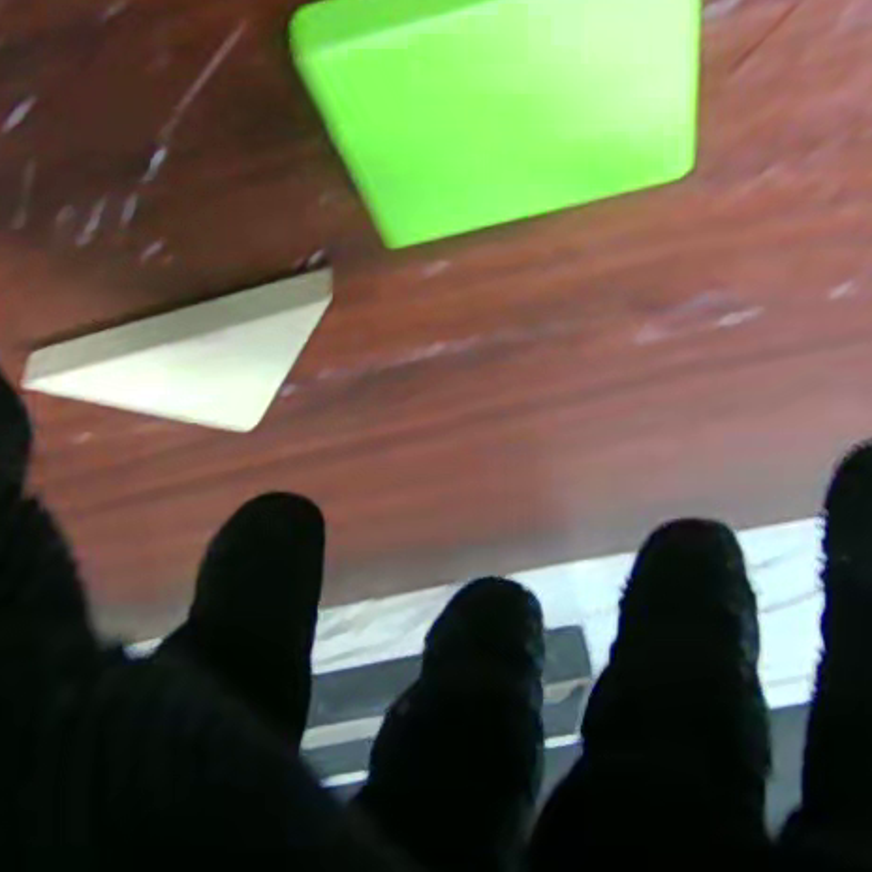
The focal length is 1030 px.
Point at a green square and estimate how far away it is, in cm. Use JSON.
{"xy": [502, 66], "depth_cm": 13.3}
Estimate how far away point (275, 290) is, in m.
0.189
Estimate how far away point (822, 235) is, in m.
0.199
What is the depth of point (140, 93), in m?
0.138
